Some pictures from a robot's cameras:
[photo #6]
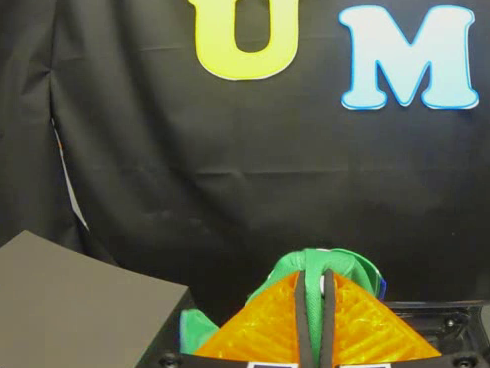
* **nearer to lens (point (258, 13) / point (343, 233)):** Point (258, 13)
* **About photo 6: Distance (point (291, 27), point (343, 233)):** 26 in
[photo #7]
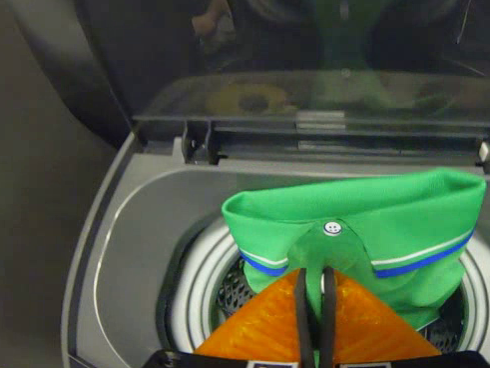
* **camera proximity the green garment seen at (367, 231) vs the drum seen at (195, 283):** The green garment
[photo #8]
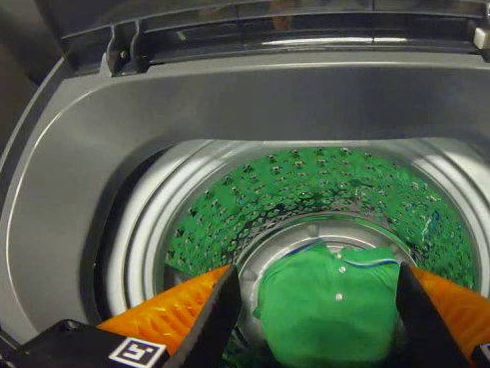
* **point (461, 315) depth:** 4 in
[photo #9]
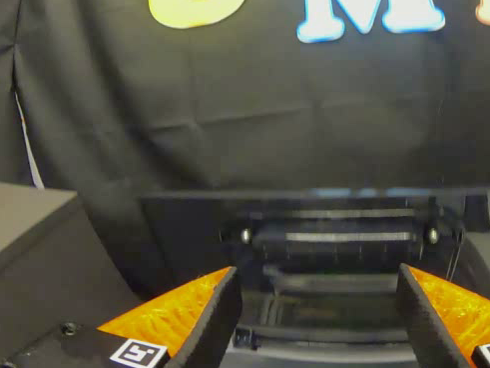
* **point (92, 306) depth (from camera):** 13 in
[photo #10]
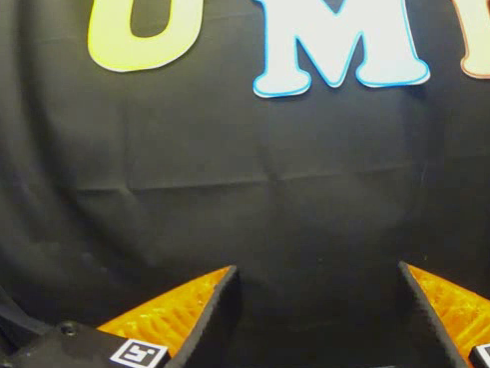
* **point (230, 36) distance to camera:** 24 in
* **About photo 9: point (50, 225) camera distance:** 11 in
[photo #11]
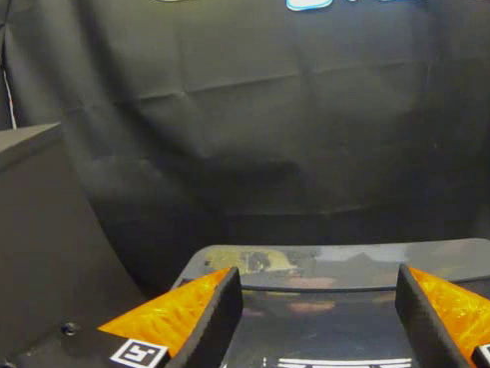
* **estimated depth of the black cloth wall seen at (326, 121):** 29 in
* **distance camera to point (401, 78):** 26 in
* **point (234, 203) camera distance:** 35 in
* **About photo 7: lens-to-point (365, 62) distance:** 7 in
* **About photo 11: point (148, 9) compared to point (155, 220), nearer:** Point (148, 9)
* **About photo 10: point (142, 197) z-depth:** 27 in
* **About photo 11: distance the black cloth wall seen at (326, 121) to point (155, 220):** 24 in
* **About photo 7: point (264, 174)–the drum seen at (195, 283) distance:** 5 in
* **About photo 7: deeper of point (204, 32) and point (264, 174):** Point (264, 174)
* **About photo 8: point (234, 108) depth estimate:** 7 in
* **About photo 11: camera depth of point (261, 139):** 31 in
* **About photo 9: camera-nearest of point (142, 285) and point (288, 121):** Point (288, 121)
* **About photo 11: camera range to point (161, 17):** 29 in
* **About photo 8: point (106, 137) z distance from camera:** 8 in
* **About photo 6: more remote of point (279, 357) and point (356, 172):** Point (356, 172)
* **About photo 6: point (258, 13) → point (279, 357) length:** 34 in
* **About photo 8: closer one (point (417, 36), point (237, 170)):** Point (417, 36)
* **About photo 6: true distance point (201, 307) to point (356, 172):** 33 in
